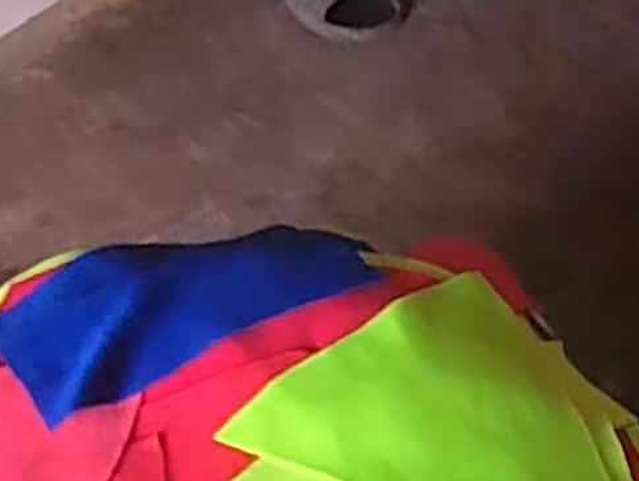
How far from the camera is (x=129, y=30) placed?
1.296 metres

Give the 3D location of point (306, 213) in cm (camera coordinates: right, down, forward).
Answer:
(-1.4, -2.9, 110.4)

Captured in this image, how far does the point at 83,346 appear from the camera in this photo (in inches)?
16.53

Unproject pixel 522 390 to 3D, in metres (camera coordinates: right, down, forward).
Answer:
(0.082, 0.061, 0.413)

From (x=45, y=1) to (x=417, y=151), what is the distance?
1.661 ft

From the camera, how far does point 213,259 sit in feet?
1.498

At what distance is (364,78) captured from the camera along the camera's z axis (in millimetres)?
1256

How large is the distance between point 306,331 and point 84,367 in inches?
3.56

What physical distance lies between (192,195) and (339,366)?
74.9 cm

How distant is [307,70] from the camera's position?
49.70 inches

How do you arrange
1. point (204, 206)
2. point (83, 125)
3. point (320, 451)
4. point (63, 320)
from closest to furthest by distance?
1. point (320, 451)
2. point (63, 320)
3. point (204, 206)
4. point (83, 125)

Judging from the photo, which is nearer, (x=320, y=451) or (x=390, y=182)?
(x=320, y=451)

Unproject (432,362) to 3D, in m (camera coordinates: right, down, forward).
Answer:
(0.045, 0.049, 0.410)

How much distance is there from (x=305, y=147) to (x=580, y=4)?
48.9 cm

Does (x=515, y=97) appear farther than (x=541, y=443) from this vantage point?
Yes

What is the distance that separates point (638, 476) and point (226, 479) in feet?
0.536

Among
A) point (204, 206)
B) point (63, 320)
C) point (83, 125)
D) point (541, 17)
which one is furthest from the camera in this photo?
point (541, 17)

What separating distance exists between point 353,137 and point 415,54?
0.518 ft

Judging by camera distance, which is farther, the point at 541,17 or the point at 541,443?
the point at 541,17

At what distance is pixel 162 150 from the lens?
1.199 m

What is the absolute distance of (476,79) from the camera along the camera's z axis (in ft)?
4.102

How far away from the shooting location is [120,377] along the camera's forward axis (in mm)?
411

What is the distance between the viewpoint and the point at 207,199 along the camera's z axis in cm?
110.0
